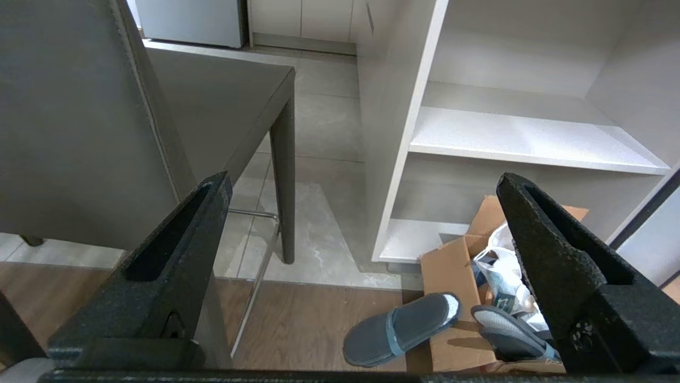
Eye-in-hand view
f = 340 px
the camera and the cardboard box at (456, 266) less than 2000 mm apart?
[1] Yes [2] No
1
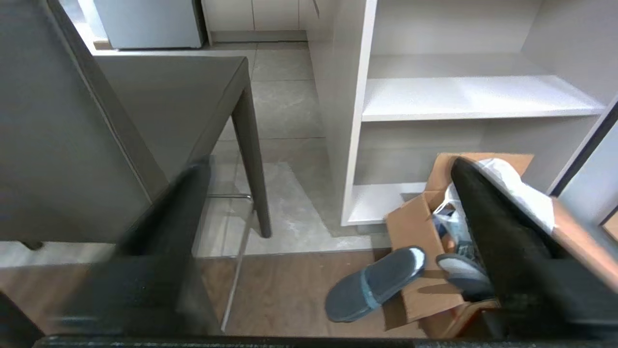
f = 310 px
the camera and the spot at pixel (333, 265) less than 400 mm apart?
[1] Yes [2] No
2
